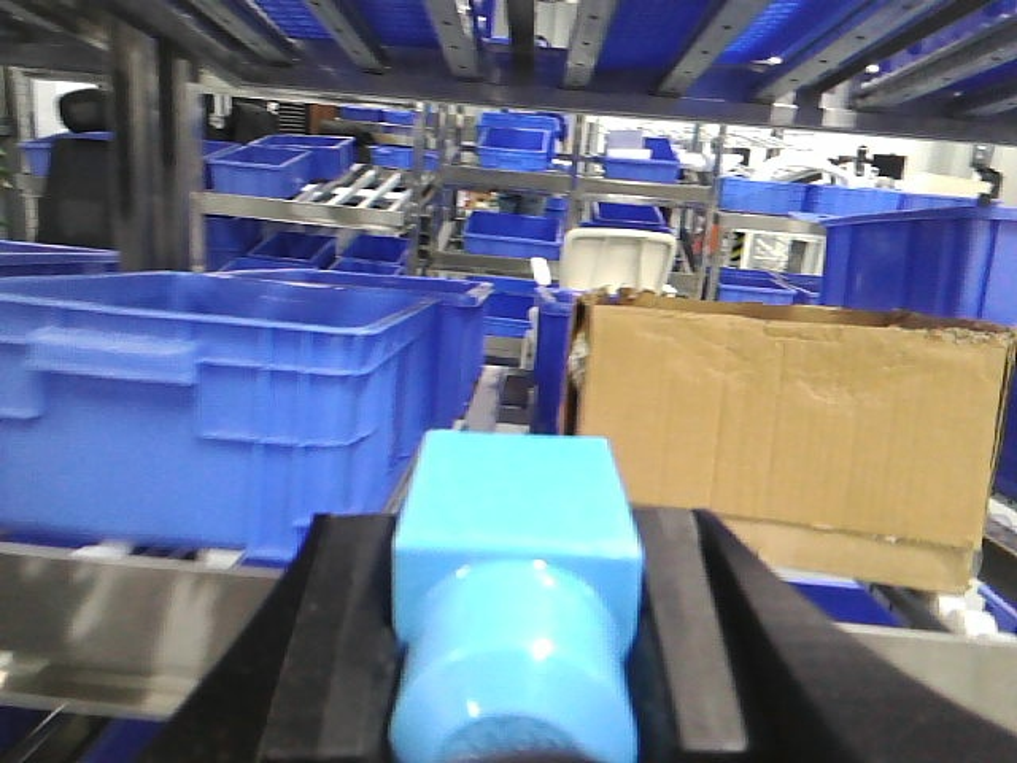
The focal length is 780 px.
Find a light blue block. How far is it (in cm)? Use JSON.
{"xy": [518, 526], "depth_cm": 9.7}
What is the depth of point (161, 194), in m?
1.055
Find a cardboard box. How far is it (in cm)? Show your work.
Pixel: (781, 420)
Opposite edges: (579, 390), (995, 464)
Size in the image = √((995 − 579)² + (464 − 390)²) = 423 px
True size ≈ 29.7 cm
Distance from the camera = focal length × true size / size in the image = 780 × 29.7 / 423 = 54.8 cm
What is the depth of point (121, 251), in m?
1.069
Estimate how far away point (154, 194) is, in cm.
105.7
